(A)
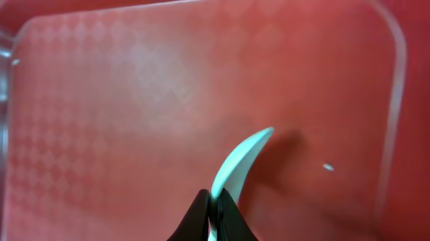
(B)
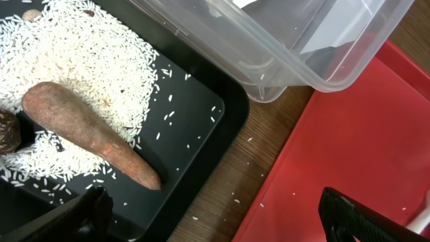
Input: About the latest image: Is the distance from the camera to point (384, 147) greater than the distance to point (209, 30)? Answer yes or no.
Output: yes
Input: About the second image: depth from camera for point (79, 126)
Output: approximately 6.4 inches
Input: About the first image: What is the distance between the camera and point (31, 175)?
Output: approximately 6.9 inches
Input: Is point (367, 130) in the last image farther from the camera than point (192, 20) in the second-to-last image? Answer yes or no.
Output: yes
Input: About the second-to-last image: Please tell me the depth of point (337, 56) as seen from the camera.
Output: approximately 3.8 inches
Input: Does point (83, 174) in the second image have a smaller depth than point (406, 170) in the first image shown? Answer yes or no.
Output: no
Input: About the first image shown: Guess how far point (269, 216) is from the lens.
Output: approximately 4.3 inches
